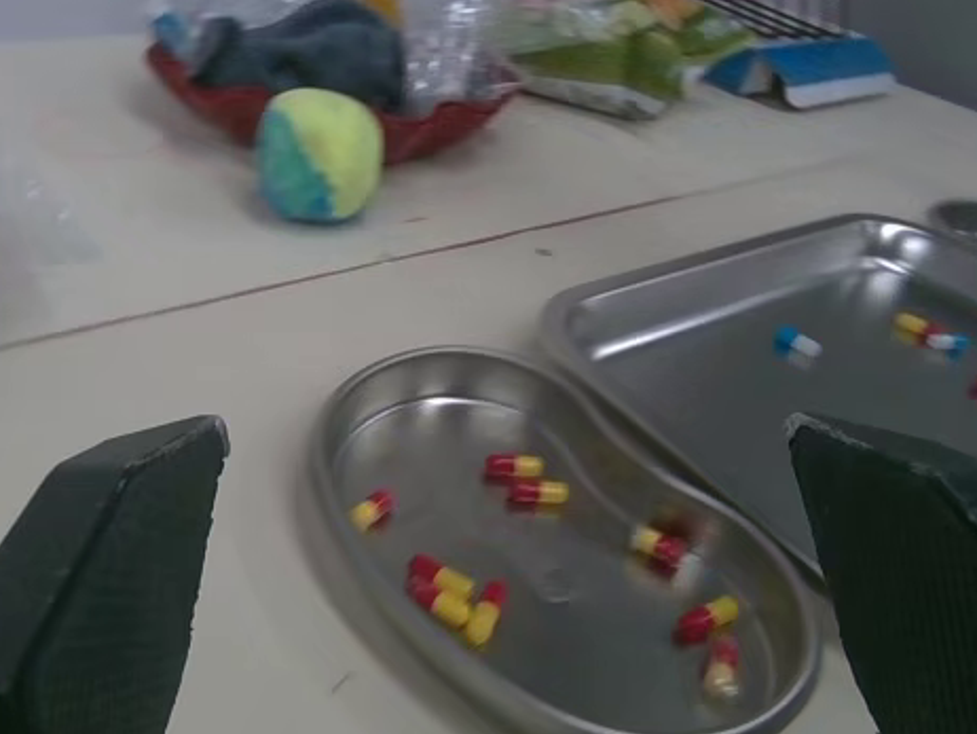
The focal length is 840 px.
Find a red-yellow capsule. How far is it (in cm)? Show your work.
Pixel: (449, 608)
Opposite edges: (407, 587), (467, 617)
Apparent span = √((467 - 407)² + (617 - 587)²) = 67 px
Real span ≈ 2.0 cm
Depth = focal length × real span / apparent span = 840 × 2.0 / 67 = 25.1 cm
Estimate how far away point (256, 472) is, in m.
0.285
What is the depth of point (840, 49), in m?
0.779
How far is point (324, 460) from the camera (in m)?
0.266
